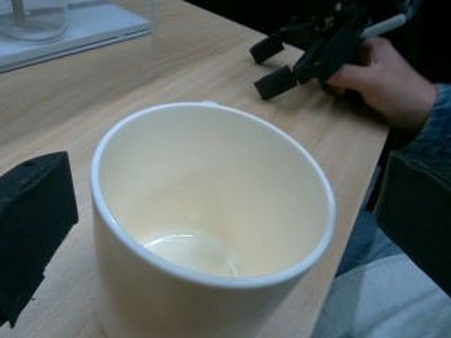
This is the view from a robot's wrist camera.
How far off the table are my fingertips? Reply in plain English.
The fingertips are 8.7 cm off the table.
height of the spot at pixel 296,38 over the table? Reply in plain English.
The spot at pixel 296,38 is 5.2 cm above the table.
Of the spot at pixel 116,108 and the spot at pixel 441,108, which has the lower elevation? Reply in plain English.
Of the spot at pixel 116,108 and the spot at pixel 441,108, the spot at pixel 116,108 is lower.
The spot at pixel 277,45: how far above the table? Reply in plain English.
Measured up from the table, the spot at pixel 277,45 is at 3.2 cm.
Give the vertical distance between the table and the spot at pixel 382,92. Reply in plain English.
Measured up from the table, the spot at pixel 382,92 is at 4.2 cm.
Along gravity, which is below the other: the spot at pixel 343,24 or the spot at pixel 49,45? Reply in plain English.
The one that's lower is the spot at pixel 49,45.
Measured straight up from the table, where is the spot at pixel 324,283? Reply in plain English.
Measured up from the table, the spot at pixel 324,283 is at 0.0 cm.
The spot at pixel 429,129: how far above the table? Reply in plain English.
Relative to the table, the height of the spot at pixel 429,129 is 2.3 cm.
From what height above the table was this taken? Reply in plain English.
The lens's height over the table is 16.1 cm.
